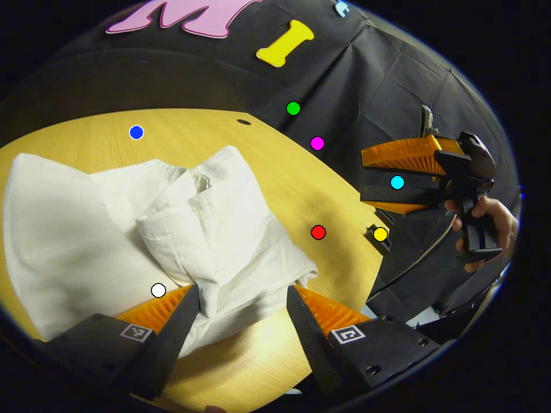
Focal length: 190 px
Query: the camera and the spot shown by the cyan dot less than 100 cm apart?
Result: yes
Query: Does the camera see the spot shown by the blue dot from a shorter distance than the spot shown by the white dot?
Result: no
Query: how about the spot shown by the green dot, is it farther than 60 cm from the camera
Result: yes
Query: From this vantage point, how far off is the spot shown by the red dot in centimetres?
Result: 30.3 cm
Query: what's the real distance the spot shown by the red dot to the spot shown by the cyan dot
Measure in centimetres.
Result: 67.9 cm
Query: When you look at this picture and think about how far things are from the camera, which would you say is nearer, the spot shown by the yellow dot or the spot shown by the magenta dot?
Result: the spot shown by the yellow dot
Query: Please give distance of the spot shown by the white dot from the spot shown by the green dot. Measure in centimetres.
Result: 97.1 cm
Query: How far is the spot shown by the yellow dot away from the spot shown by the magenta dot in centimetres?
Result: 63.6 cm
